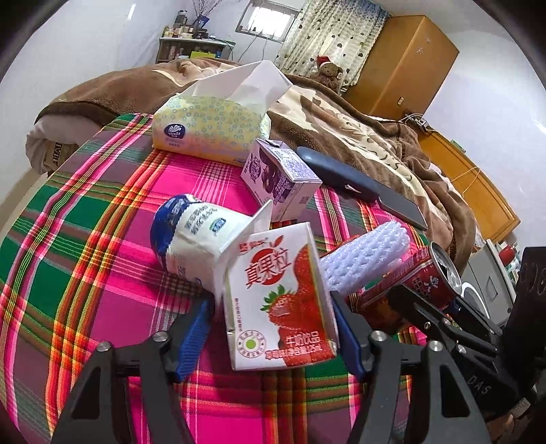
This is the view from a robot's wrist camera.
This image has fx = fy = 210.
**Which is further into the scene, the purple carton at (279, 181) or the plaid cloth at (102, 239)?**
purple carton

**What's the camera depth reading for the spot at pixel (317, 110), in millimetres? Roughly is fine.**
798

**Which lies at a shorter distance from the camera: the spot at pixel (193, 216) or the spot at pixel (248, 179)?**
spot at pixel (193, 216)

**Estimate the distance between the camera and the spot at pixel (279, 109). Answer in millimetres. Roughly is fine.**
589

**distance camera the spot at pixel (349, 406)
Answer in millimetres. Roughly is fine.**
108

